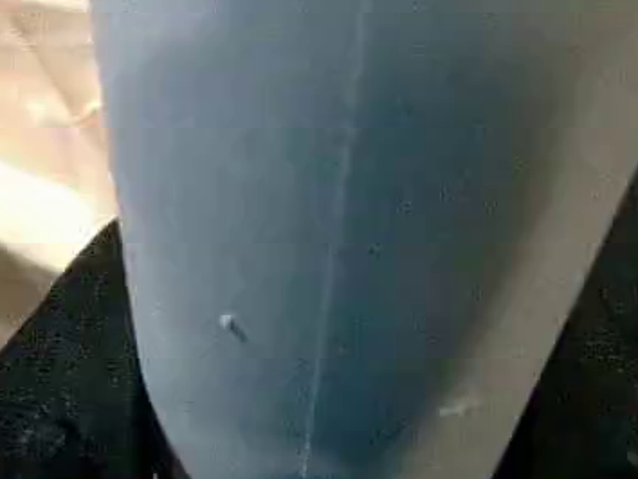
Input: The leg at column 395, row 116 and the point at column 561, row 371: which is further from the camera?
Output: point at column 561, row 371
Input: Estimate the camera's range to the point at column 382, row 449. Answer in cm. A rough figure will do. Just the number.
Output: 7
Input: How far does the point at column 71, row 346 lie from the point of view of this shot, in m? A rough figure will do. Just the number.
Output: 0.07
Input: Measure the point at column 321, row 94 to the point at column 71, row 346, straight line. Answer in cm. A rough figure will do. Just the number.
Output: 4
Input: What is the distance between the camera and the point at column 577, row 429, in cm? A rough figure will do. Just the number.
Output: 7
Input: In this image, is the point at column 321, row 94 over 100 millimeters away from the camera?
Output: No.
